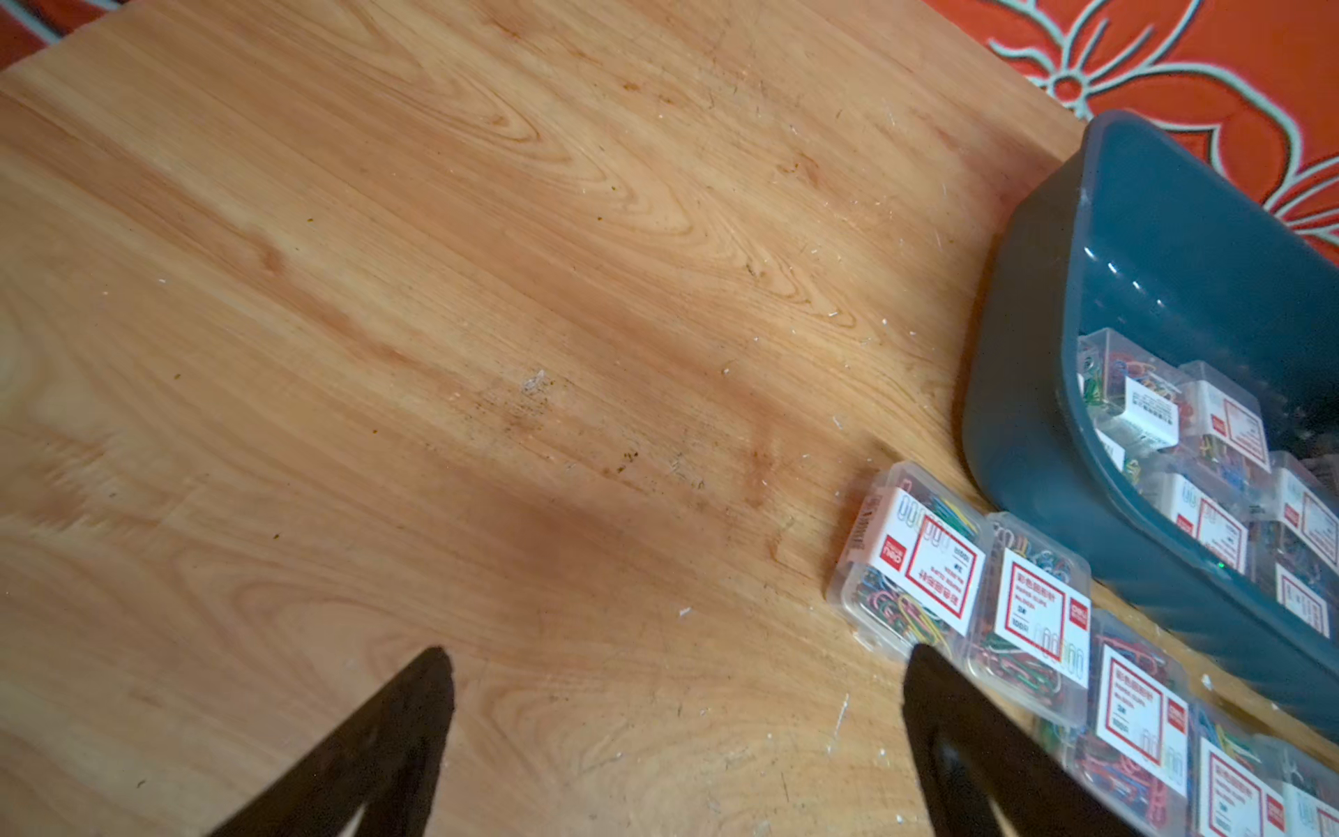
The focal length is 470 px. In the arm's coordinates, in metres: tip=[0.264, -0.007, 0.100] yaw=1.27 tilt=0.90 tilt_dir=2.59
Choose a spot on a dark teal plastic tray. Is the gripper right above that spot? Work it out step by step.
Dark teal plastic tray: pixel (1141, 248)
Spot straight below the gripper: (606, 644)
Offset right in the picture ≈ 0.339 m
Offset up in the picture ≈ 0.220 m
Picture right, in the arm's axes = (cos(yaw), sin(yaw)) = (cos(1.27), sin(1.27)) = (0.296, 0.955)
Picture up, in the arm's axes = (-sin(yaw), cos(yaw)) = (-0.955, 0.296)
Move = offset right · picture right + offset up · picture up = 0.339 · (0.296, 0.955) + 0.220 · (-0.955, 0.296) = (-0.110, 0.389) m
Target = tip + move = (0.264, -0.007) + (-0.110, 0.389) = (0.154, 0.382) m
Length of the move = √((-0.110)² + 0.389²) = 0.404 m
Lined up (within 0.02 m)? 0.404 ≥ 0.02, so no
